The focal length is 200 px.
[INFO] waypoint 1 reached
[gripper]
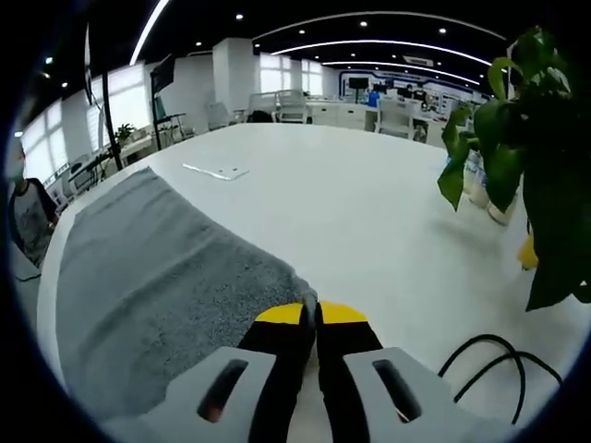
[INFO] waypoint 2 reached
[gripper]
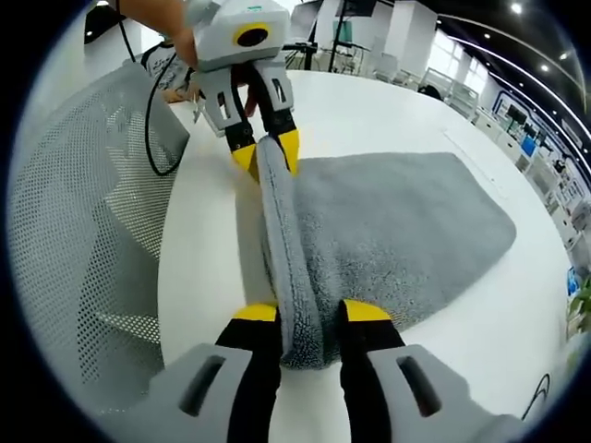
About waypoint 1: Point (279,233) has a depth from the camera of 23.3 centimeters.
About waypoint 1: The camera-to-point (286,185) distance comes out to 34.0 centimeters.
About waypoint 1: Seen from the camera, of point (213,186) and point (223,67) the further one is point (223,67).
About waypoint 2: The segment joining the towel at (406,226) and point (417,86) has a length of 319.8 centimeters.
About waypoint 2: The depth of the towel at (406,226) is 16.5 centimeters.
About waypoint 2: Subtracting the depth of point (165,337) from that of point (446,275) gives 3.9 centimeters.
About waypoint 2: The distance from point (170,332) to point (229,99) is 19.2 centimeters.
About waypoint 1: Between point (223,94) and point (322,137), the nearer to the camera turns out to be point (322,137).
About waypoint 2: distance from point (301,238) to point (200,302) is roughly 9.3 centimeters
